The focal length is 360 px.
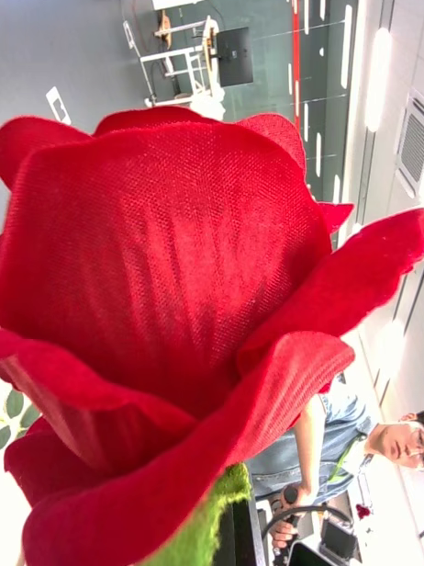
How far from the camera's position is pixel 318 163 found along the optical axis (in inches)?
247.37

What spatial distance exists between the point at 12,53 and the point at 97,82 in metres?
1.053

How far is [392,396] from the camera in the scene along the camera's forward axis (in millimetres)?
5338

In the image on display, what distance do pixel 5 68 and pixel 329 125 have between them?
5.329 metres

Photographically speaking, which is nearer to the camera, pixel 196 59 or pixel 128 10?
pixel 128 10

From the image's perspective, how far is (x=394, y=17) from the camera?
4.082 metres

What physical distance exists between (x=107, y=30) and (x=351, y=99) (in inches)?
155.58

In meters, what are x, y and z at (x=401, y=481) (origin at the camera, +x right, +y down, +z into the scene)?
(2.421, 2.533, 4.599)

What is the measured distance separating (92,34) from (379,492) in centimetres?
583.4

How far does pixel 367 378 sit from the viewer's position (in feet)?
19.982

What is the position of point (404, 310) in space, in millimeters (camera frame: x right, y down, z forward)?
(2503, 353, 4696)

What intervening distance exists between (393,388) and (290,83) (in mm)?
4872

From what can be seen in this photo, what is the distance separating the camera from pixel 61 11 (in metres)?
2.258

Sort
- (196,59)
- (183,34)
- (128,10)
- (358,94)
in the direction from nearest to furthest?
(128,10)
(196,59)
(183,34)
(358,94)

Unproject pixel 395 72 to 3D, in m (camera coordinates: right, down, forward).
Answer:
(2.154, -2.485, 4.200)

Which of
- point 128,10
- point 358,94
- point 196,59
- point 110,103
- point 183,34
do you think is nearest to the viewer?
point 110,103

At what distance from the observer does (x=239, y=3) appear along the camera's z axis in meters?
4.777

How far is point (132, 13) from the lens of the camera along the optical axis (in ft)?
12.162

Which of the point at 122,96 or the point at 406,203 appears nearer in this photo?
the point at 122,96

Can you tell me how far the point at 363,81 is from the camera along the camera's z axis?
5.174 metres

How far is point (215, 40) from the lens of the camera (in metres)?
3.867

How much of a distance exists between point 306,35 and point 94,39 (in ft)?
12.129

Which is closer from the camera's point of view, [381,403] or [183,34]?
[183,34]
